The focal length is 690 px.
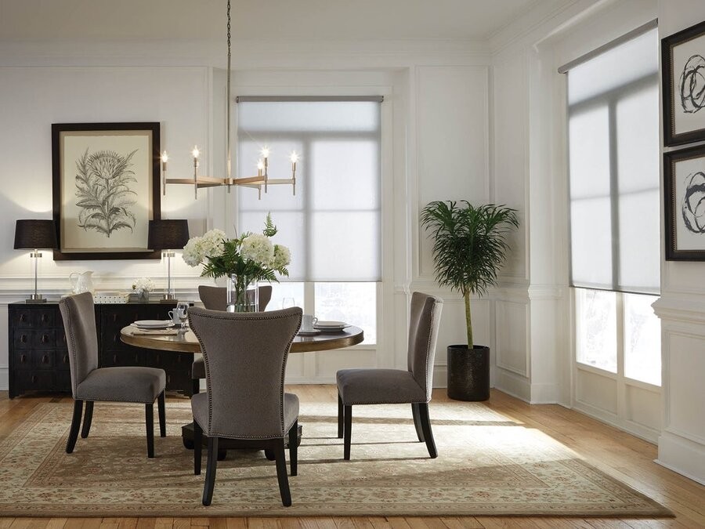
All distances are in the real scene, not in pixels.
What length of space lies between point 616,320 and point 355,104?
10.2 ft

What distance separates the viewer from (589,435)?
4465 mm

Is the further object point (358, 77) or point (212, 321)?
point (358, 77)

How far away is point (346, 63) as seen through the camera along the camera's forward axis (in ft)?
20.5

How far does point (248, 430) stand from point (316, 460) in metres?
0.84

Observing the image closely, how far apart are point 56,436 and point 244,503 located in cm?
185

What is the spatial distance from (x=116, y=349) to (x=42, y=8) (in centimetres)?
271

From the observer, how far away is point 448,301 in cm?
617

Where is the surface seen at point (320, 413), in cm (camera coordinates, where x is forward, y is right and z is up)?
(512, -24, -111)

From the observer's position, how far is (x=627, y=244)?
4449 millimetres

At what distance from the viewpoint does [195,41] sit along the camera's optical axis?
6.08m

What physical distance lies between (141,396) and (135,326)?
465 millimetres

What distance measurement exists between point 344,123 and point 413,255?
139 centimetres

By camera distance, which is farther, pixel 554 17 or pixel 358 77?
pixel 358 77

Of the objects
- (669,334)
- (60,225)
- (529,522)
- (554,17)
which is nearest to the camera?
(529,522)

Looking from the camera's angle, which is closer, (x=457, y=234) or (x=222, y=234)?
(x=222, y=234)

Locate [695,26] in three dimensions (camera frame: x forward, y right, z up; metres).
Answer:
(3.42, 1.71, 1.19)

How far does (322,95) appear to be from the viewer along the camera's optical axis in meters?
6.34

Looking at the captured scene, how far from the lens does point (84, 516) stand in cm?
305

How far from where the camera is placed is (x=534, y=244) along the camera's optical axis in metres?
5.45

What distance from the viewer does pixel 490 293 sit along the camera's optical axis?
20.2 ft

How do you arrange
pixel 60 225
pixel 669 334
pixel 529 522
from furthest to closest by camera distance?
pixel 60 225
pixel 669 334
pixel 529 522

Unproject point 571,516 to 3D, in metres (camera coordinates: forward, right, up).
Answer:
(3.07, 0.98, -1.13)
